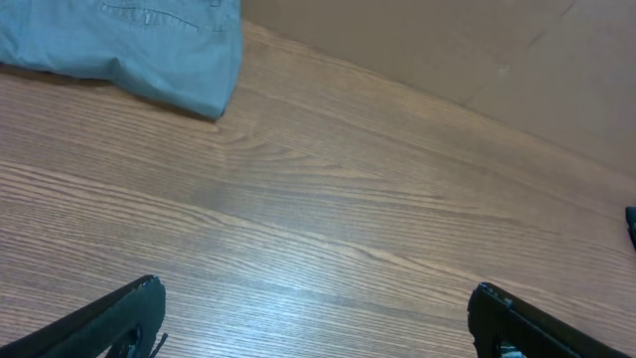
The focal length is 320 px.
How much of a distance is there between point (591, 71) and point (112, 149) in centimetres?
79.7

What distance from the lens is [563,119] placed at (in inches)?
27.55

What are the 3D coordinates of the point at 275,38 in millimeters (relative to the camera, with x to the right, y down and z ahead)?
(-78, -254, 576)

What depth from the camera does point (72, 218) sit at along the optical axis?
323 mm

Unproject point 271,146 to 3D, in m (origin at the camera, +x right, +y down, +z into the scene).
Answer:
(-0.067, -0.047, 0.456)

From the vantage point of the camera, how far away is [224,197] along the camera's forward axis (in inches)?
15.47

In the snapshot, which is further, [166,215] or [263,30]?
[263,30]

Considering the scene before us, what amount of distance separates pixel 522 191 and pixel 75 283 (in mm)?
704

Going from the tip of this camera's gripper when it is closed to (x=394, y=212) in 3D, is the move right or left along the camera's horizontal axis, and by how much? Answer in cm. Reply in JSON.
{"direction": "right", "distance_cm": 11.2}

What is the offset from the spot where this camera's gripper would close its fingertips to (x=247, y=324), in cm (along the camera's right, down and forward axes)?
(-7.3, 11.6, 23.9)

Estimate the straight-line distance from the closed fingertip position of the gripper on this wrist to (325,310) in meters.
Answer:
0.30

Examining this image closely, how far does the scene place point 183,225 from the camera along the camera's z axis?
14.14 inches

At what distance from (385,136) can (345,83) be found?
0.12m

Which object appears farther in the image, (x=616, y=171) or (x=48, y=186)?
(x=616, y=171)

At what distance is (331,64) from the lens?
59.7cm

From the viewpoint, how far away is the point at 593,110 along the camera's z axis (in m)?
0.67

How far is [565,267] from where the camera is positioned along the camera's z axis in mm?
559

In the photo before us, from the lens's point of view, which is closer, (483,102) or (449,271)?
(449,271)

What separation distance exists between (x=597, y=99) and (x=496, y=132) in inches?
7.80

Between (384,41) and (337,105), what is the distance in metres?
0.15

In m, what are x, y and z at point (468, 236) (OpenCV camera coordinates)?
(0.237, 0.089, 0.510)

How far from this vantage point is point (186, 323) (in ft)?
1.03

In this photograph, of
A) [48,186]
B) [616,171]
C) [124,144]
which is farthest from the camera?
[616,171]

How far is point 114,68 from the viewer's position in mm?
377

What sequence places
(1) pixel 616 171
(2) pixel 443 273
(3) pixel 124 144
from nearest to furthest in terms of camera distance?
(3) pixel 124 144 < (2) pixel 443 273 < (1) pixel 616 171

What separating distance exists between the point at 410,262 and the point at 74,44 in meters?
0.49

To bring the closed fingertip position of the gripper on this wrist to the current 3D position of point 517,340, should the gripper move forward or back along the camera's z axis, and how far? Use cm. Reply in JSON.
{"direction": "back", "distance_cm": 2.1}
